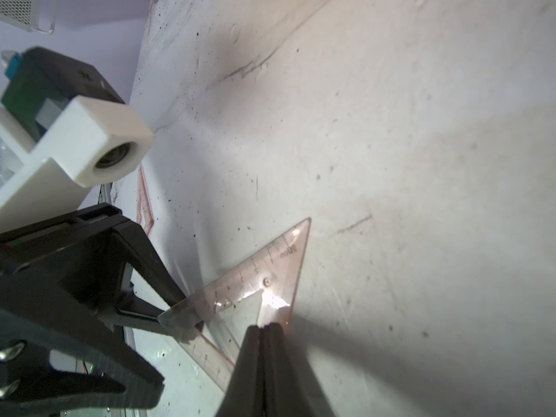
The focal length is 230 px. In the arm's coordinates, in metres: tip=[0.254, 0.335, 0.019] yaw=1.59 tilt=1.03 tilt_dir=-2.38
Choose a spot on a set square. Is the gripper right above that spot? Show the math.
Set square: pixel (278, 274)
Going straight down, the gripper lands at: (263, 337)
Gap right in the picture ≈ 0.002 m
Gap up in the picture ≈ 0.023 m
Picture right, in the arm's axes = (cos(yaw), sin(yaw)) = (cos(1.59), sin(1.59)) = (-0.019, 1.000)
Picture up, in the arm's axes = (-sin(yaw), cos(yaw)) = (-1.000, -0.019)
Move = gap right × picture right + gap up × picture up = 0.002 × (-0.019, 1.000) + 0.023 × (-1.000, -0.019) = (-0.023, 0.002) m
Target = tip + move = (0.254, 0.335) + (-0.023, 0.002) = (0.231, 0.337) m
Distance to move = √((-0.023)² + 0.002²) = 0.023 m
Lined up (within 0.02 m)? 0.023 ≥ 0.02, so no
